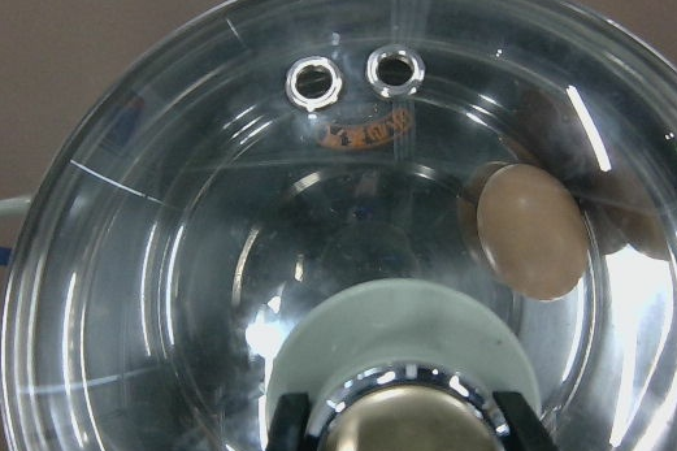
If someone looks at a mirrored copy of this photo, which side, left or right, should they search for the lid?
Left.
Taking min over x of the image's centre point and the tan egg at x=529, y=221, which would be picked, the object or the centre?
The centre.
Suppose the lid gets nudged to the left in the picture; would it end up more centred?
Yes.
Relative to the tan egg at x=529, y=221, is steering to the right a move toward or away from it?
Toward.
